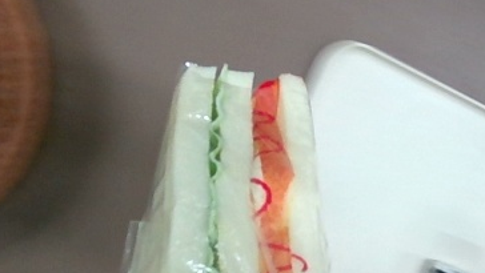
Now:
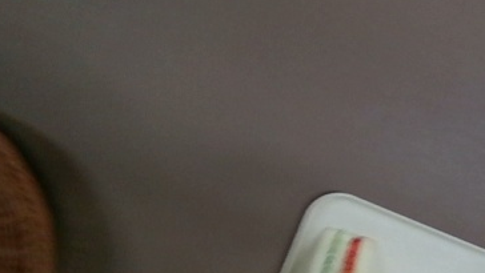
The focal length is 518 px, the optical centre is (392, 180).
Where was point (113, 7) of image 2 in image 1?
out of view
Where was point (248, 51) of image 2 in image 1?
out of view
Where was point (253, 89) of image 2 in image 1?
out of view
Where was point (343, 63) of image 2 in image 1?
out of view
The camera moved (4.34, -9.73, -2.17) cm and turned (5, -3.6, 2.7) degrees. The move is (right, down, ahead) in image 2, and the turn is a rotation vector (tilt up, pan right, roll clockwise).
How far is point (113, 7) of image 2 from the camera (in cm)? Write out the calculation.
Same point in image 1: out of view, so can't triangulate
Estimated depth ≈ 48.0 cm
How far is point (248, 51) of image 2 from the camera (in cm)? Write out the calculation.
Same point in image 1: out of view, so can't triangulate
Estimated depth ≈ 49.7 cm
